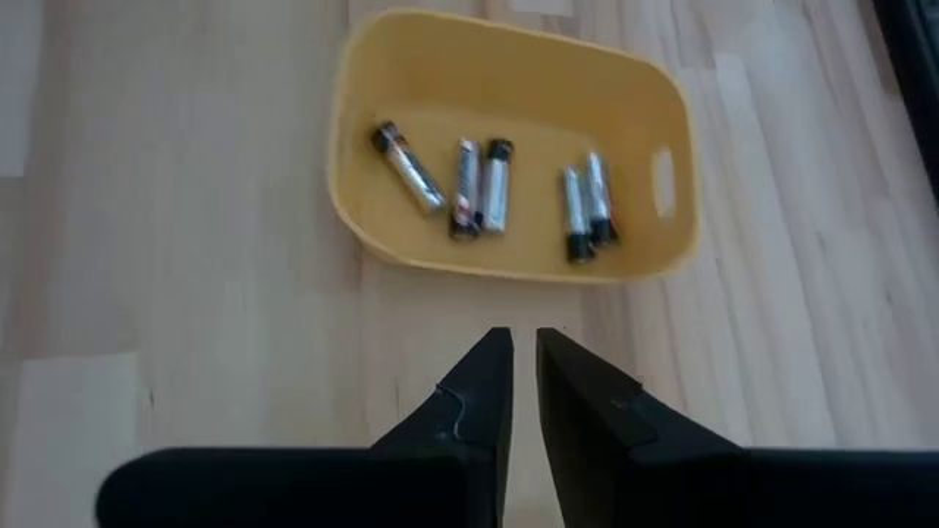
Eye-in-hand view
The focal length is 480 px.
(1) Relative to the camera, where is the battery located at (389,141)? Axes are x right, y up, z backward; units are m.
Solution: (-0.041, 0.061, -0.230)
